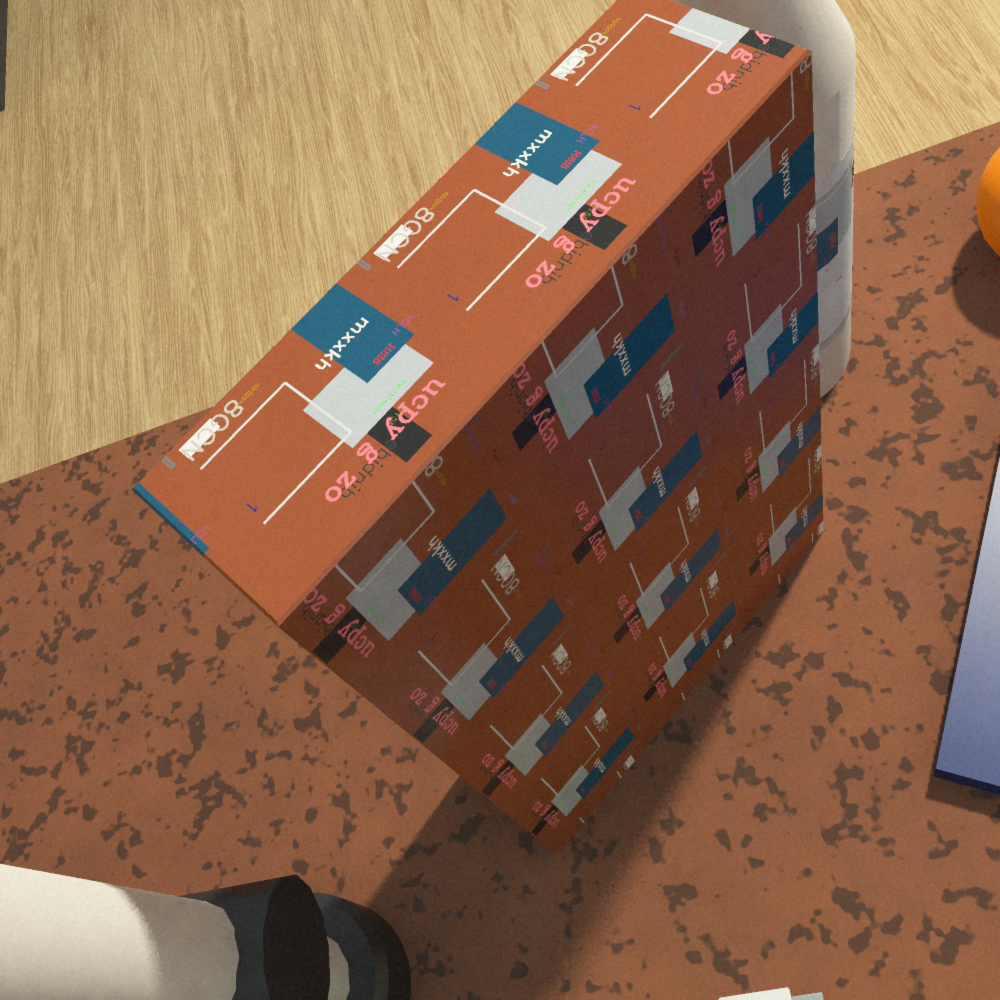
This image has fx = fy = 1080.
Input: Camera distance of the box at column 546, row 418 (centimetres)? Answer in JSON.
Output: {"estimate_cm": 27.1}
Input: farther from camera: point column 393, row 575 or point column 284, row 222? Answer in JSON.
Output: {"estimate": "point column 284, row 222"}
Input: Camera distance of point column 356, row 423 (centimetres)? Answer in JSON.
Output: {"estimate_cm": 25.4}
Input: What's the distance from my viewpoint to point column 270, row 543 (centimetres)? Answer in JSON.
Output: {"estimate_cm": 24.5}
